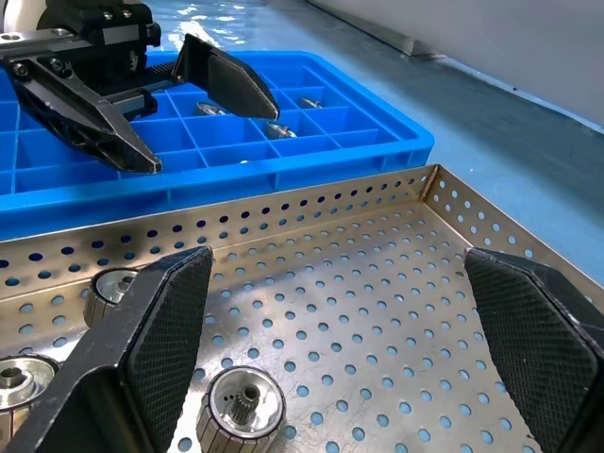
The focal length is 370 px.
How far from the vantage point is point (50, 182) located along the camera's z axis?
235 mm

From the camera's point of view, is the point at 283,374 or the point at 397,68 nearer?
the point at 283,374

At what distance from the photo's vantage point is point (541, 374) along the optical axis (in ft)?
0.23

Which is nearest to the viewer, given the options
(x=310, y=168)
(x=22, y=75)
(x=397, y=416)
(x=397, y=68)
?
(x=22, y=75)

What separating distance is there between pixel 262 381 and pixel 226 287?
0.08 meters

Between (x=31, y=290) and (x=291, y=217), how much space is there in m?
0.16

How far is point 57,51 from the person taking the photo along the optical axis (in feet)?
0.51

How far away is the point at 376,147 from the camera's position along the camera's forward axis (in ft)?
0.92

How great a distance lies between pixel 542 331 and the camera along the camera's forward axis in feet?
0.23

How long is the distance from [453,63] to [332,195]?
23.58 inches

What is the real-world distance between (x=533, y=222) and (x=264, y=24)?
66.2 cm

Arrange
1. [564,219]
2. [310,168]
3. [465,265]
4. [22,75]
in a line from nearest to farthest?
[465,265]
[22,75]
[310,168]
[564,219]

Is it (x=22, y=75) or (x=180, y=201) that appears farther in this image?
(x=180, y=201)

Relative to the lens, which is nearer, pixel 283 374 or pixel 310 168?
pixel 283 374

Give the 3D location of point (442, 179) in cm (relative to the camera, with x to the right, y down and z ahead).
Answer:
(12.5, -4.0, 31.6)

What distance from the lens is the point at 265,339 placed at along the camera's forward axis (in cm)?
20.9

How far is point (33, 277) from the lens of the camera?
199 mm

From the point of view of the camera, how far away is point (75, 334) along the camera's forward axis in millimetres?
190

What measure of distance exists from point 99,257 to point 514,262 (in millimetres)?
208

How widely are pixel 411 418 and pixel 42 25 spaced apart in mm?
261

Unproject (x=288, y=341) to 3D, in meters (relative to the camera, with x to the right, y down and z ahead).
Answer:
(-0.004, 0.065, 0.210)

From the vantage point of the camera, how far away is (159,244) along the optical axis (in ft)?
0.75

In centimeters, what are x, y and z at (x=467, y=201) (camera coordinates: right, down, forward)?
(13.8, -2.0, 29.7)
